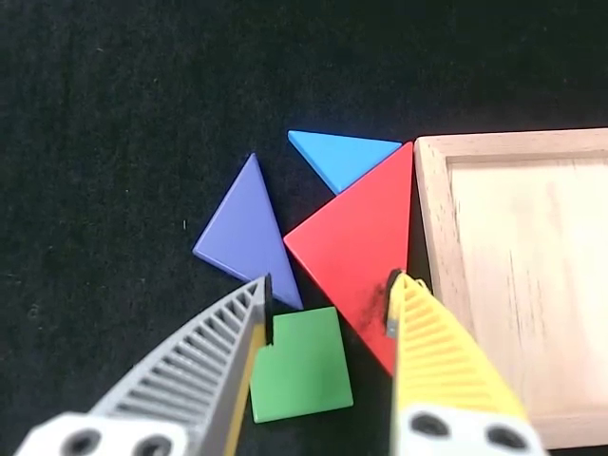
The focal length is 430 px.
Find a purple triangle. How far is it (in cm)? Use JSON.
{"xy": [241, 239], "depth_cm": 16.5}
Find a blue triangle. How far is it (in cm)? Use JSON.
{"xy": [340, 159], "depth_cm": 17.6}
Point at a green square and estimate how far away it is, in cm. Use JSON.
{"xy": [300, 379], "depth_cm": 15.2}
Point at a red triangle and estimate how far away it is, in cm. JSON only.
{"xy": [351, 242], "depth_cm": 16.6}
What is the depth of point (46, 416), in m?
0.159
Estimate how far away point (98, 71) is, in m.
0.194
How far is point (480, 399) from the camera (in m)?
0.082
